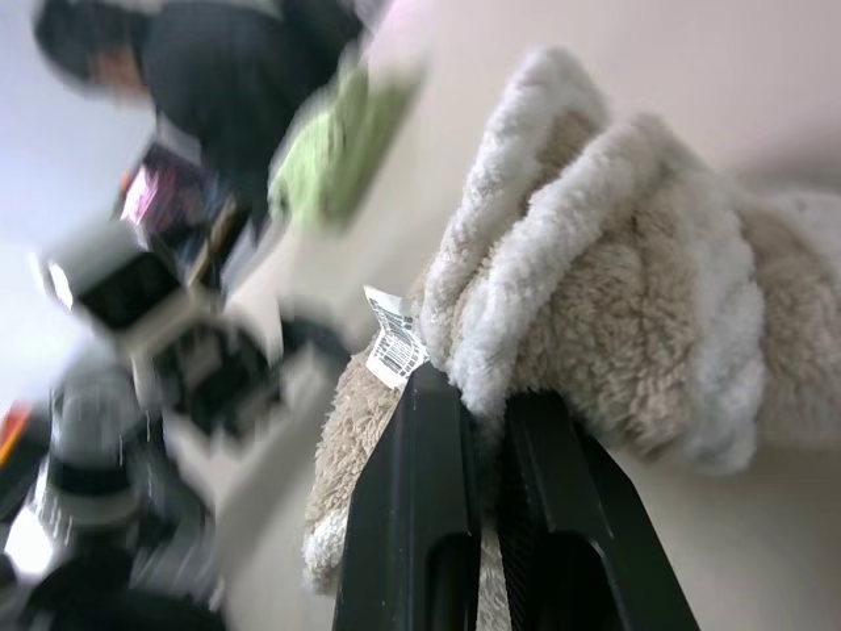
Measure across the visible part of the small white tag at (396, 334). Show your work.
Real span ≈ 2.1 cm
Opposite edges: (395, 296), (398, 389)
Span in the image = √((398 - 395)² + (389 - 296)²) = 93 px
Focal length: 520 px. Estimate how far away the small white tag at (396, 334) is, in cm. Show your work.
Distance from the camera = focal length · real span / span in the image = 520 · 2.1 / 93 = 11.7 cm
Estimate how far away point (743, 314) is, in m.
0.070
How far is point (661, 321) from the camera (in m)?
0.067
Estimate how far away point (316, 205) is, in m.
0.440
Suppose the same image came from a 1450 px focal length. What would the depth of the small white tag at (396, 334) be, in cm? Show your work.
Distance from the camera = focal length · real span / span in the image = 1450 · 2.1 / 93 = 32.7 cm
